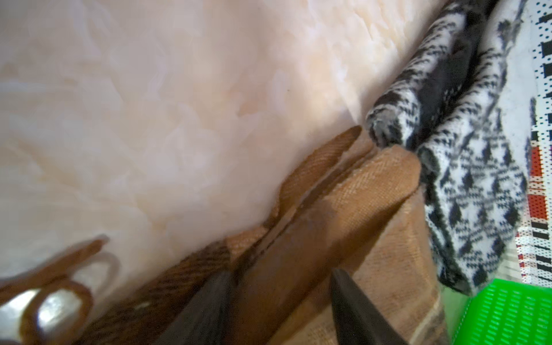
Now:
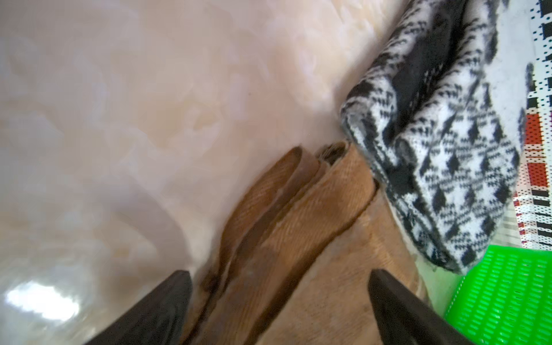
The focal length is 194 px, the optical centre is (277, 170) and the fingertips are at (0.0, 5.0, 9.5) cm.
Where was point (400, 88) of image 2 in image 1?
[425, 101]
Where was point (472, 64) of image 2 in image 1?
[490, 87]
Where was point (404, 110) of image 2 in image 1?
[426, 123]
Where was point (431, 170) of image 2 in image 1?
[450, 182]
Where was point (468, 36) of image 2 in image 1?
[484, 62]
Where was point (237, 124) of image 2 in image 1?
[277, 116]
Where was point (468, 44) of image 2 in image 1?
[485, 69]
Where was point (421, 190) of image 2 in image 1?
[439, 201]
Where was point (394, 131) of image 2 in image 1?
[416, 142]
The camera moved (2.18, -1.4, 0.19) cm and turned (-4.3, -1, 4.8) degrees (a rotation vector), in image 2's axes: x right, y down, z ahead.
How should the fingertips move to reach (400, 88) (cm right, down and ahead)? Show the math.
In image 1: (425, 101)
Lens distortion: small
With the camera's turn undone = (425, 101) rotated by (4.3, 1, -4.8) degrees = (428, 70)
Parallax in x = 428 - 400 = 28 px
Pixels from centre = 428 - 277 = 151 px
Depth = (focal length * move right - pixels from centre * move ahead) / parallax = (194 * 2.18 - 151 * 0.19) / 28 = (422.92 - 28.69) / 28 = 394.23 / 28 = 14.1 cm
Right of the camera ≈ 9.0 cm
Down from the camera ≈ -5.6 cm
Offset = (right, down, depth) - fingertips = (9.0, -5.6, 14.1) - (0.0, 5.0, 9.5) = (9.0, -10.6, 4.6) cm
Would the fingertips close on that exact spot? no
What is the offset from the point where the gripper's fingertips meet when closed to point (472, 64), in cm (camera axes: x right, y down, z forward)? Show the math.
In image 1: (490, 87)
Lens distortion: small
With the camera's turn undone = (490, 87) rotated by (4.3, 1, -4.8) degrees = (498, 48)
Parallax in x = 498 - 472 = 26 px
Pixels from centre = 498 - 277 = 221 px
Depth = (focal length * move right - pixels from centre * move ahead) / parallax = (194 * 2.18 - 221 * 0.19) / 26 = (422.92 - 41.99) / 26 = 380.93 / 26 = 14.7 cm
Right of the camera ≈ 14.9 cm
Down from the camera ≈ -7.6 cm
Offset = (right, down, depth) - fingertips = (14.9, -7.6, 14.7) - (0.0, 5.0, 9.5) = (14.9, -12.6, 5.2) cm
Would the fingertips close on that exact spot? no
